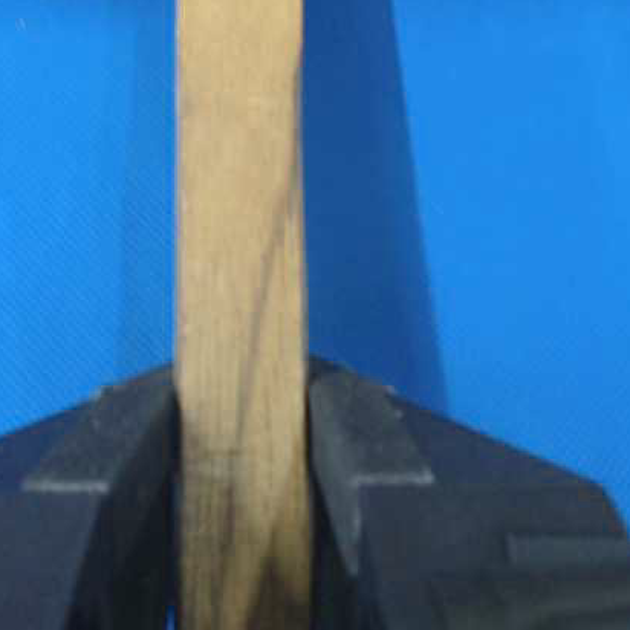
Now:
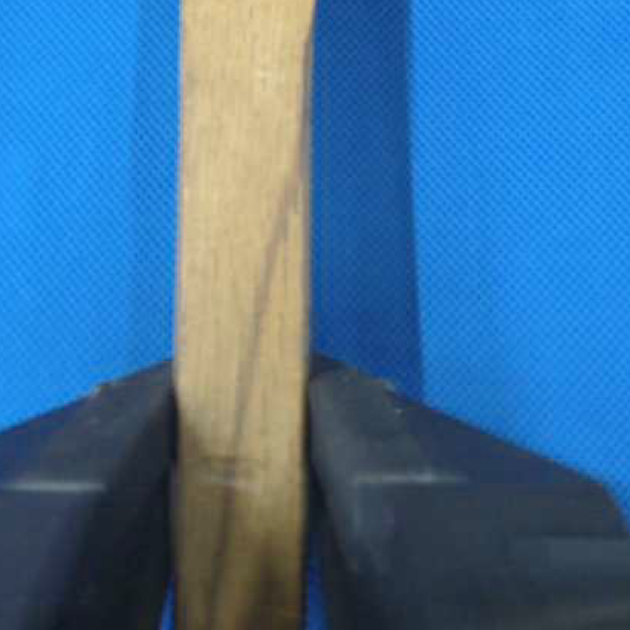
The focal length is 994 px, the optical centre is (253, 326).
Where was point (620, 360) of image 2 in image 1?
[554, 380]
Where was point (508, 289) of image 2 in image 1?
[449, 324]
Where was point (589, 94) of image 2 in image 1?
[506, 146]
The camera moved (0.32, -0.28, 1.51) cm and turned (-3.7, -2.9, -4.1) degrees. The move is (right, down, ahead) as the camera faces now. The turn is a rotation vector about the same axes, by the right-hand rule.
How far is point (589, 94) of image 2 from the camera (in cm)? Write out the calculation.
Match in image 1: (506, 146)
Lens distortion: small
Without the rotation = (506, 146) rotated by (3.7, 2.9, 4.1) degrees = (579, 97)
Parallax in x = 579 − 589 = -10 px
Pixels from centre = 579 − 253 = 326 px
Depth = (focal length × move right − pixels from centre × move ahead) / parallax = (994 × 0.32 − 326 × 1.51) / (-10) = (318.08 − 492.26) / (-10) = -174.18 / (-10) = 17.4 cm
